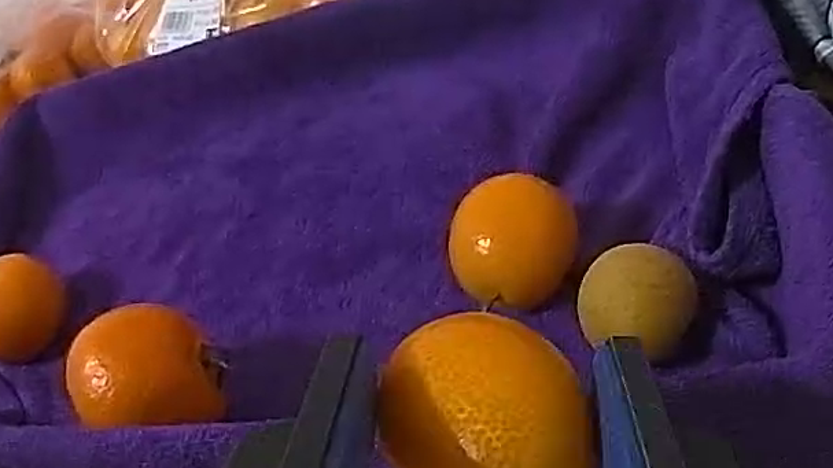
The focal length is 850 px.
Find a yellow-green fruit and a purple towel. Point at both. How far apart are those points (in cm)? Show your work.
Yellow-green fruit: pixel (640, 290), depth ≈ 17.7 cm
Purple towel: pixel (273, 179), depth ≈ 30.7 cm
Gap in the image plane ≈ 11.3 cm
Depth gap = 30.7 - 17.7 = 13.0 cm
Distance = sqrt(gap in the image plane^2 + depth gap^2) = sqrt(11.3^2 + 13.0^2) = 17.2 cm
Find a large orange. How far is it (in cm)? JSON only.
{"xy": [479, 408], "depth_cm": 10.9}
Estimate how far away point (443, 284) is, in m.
0.231
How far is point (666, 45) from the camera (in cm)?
27.5
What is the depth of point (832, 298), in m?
0.148
